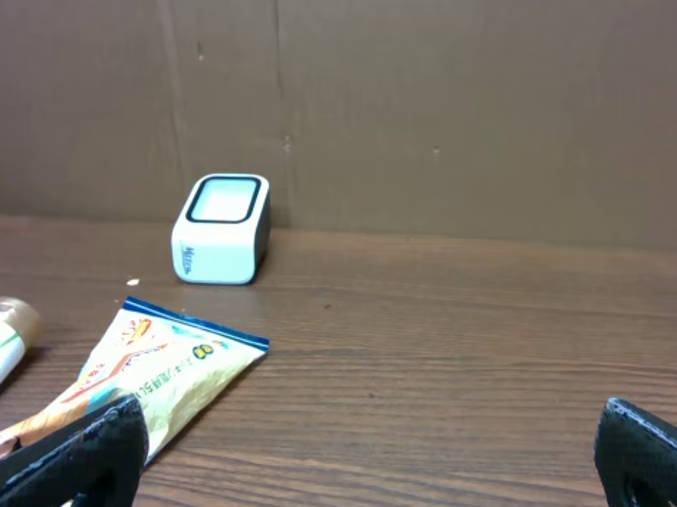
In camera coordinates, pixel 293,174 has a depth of 63.5 cm.
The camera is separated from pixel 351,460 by 30.4 cm.
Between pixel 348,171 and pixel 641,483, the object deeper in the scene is pixel 348,171.
